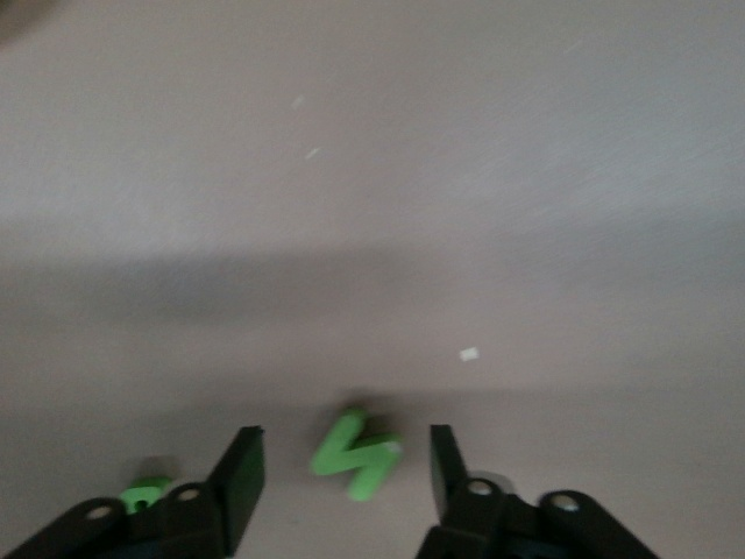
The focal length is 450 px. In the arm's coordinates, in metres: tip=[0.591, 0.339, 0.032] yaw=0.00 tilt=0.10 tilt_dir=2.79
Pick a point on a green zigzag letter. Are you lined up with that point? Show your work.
Green zigzag letter: pixel (359, 455)
Spot straight below the gripper: (356, 413)
Error right in the image ≈ 0.002 m
Error up in the image ≈ -0.016 m
Image right, in the arm's axes = (cos(yaw), sin(yaw)) = (cos(0.00), sin(0.00)) = (1.000, 0.000)
Image up, in the arm's axes = (-sin(yaw), cos(yaw)) = (0.000, 1.000)
Move = error right * image right + error up * image up = 0.002 * (1.000, 0.000) + (-0.016) * (0.000, 1.000) = (0.002, -0.016) m
New position = tip + move = (0.591, 0.339) + (0.002, -0.016) = (0.593, 0.323) m
Distance to move = sqrt(0.002^2 + (-0.016)^2) = 0.016 m
Lined up (within 0.02 m)? 0.016 < 0.02, so yes
